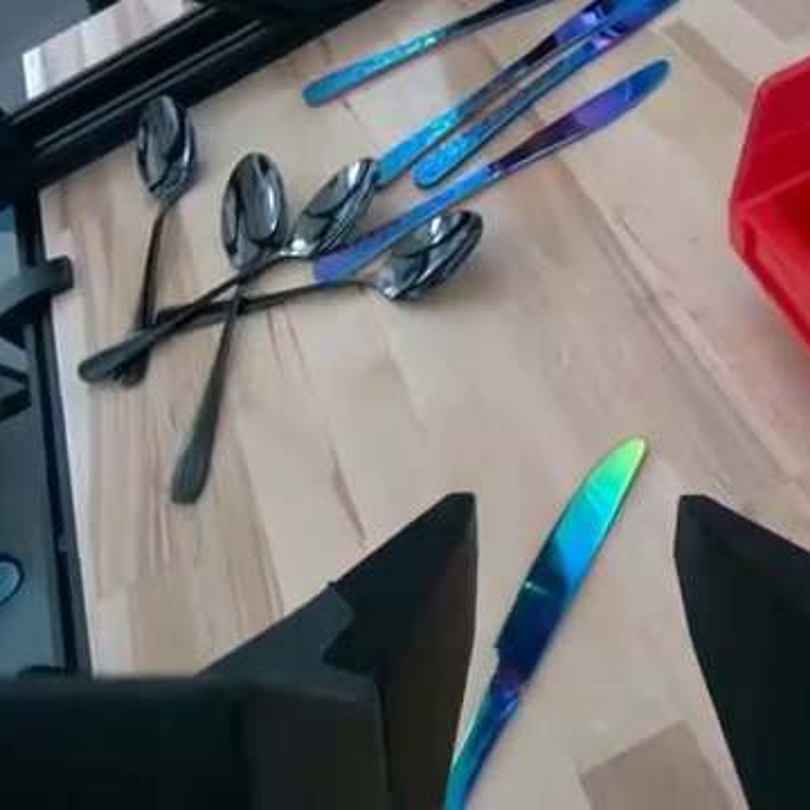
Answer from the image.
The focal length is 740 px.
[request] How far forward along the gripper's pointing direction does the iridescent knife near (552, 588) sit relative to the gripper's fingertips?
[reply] Looks like 151 millimetres.
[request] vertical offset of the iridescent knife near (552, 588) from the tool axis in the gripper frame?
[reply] It's 117 millimetres down in the gripper's frame.
